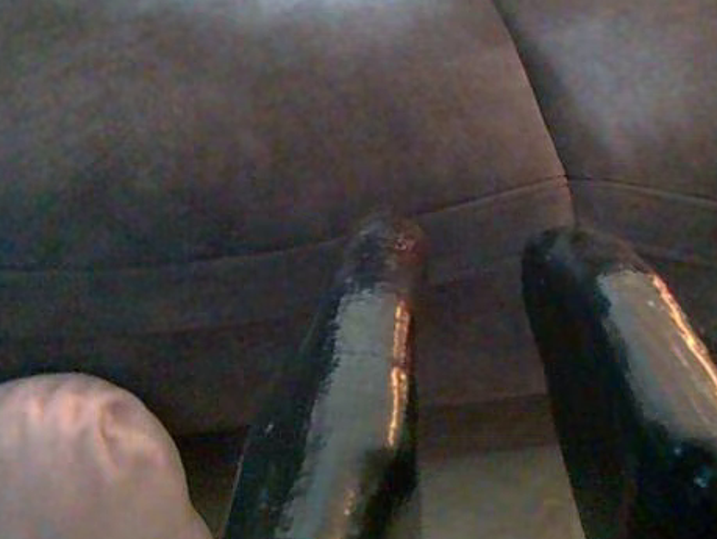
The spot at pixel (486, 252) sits 36.7cm from the camera.
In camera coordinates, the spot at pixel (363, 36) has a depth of 38.9cm.
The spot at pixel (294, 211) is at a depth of 34.0cm.
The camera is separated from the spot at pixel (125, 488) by 34.6cm.
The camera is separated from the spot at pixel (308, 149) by 34.4cm.
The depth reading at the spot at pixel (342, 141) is 34.9cm.
